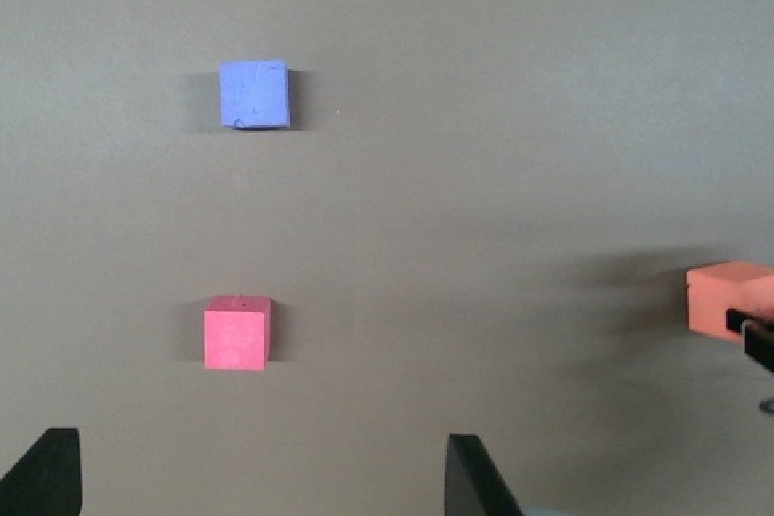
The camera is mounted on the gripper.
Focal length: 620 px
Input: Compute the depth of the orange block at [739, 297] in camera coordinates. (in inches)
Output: 22.6 in.
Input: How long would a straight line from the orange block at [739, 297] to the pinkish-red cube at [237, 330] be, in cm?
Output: I'd say 47.3 cm.
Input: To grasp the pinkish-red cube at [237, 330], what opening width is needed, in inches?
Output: 2.7 in, roughly.
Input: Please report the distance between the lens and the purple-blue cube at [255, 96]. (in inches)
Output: I'd estimate 22.7 in.
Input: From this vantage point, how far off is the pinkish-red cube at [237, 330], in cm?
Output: Roughly 60.9 cm from the viewpoint.
